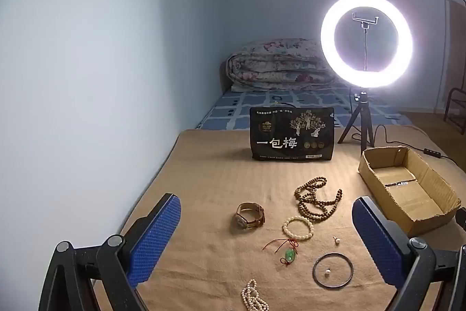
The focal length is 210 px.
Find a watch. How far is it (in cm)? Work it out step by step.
Pixel: (251, 216)
Edge pixels: (235, 217), (264, 213)
Size in pixels = sqrt((264 - 235)^2 + (217 - 213)^2) = 29 px
Real size ≈ 5.9 cm
Depth = focal length * real size / size in pixels = 210 * 5.9 / 29 = 42.7 cm
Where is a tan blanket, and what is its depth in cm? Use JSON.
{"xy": [202, 182], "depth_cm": 52.2}
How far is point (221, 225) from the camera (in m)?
0.40
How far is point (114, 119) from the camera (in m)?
0.39
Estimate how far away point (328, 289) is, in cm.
26.3
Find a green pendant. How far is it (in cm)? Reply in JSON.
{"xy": [290, 254], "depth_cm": 33.3}
